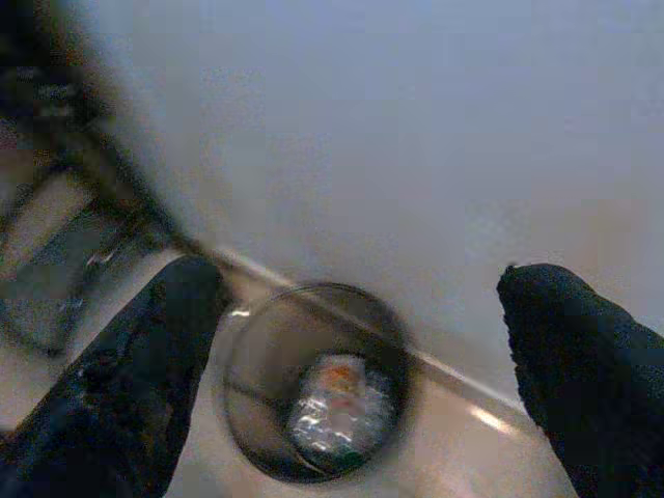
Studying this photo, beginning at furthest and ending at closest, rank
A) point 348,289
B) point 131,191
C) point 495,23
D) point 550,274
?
point 131,191 → point 348,289 → point 495,23 → point 550,274

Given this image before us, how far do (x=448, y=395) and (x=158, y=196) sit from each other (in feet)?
2.048

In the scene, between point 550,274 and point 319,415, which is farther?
point 319,415

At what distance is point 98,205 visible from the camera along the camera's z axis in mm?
821

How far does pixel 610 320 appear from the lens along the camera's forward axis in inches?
2.82

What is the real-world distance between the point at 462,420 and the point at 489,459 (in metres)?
0.066

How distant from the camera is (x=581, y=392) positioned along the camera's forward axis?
0.071 m

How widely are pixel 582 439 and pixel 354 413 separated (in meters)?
0.639

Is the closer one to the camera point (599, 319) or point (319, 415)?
point (599, 319)

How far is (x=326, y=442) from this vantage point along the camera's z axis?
0.655 meters

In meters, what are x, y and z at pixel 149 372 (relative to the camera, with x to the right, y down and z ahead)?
(-0.029, 0.020, 0.067)

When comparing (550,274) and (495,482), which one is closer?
(550,274)

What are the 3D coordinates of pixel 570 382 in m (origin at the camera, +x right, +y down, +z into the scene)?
(0.042, 0.024, 0.073)

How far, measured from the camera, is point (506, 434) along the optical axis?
26.58 inches

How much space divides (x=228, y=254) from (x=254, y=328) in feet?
0.686

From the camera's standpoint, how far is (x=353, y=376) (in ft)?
2.241

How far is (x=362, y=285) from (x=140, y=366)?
1.586 ft

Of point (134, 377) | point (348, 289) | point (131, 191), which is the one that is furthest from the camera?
point (131, 191)

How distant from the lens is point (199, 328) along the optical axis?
0.084 metres

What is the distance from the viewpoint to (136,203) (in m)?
0.795

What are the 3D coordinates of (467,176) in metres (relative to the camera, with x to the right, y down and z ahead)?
(0.091, -0.046, 0.283)

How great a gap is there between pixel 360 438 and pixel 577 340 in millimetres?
639

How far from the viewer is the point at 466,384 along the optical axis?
652 millimetres
